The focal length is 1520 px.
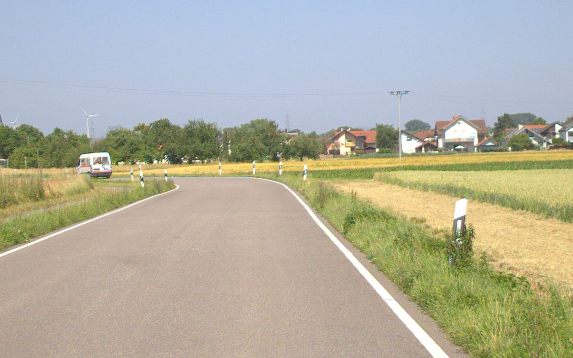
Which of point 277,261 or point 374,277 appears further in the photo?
point 277,261

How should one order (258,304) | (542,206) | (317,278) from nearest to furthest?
(258,304)
(317,278)
(542,206)

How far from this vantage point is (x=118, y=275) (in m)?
19.2

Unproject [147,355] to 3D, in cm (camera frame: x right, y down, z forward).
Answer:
(-105, 132, 1151)

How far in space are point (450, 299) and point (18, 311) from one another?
14.0ft

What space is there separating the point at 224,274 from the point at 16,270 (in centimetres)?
357

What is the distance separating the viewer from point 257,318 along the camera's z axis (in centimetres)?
1393

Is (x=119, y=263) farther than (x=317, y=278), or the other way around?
(x=119, y=263)

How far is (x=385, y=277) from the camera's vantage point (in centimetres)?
1858

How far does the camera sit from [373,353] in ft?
38.0

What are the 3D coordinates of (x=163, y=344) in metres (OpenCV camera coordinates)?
(-0.98, 1.31, 12.13)

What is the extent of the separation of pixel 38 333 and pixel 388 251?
883cm

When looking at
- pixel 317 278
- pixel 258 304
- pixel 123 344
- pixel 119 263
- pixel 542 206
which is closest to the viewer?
pixel 123 344

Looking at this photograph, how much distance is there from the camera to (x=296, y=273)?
1903cm

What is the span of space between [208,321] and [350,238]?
1307cm

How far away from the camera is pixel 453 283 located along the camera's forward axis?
50.8 ft

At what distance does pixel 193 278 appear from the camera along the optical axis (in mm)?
18131

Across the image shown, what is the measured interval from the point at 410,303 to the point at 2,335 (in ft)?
14.4

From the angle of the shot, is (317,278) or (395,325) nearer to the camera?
(395,325)

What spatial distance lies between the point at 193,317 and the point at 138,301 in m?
1.69

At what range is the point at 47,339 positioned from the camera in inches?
498

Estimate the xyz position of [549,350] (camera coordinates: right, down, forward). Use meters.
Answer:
(1.65, 1.07, 9.60)

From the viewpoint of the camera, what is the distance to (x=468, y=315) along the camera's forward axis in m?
13.2
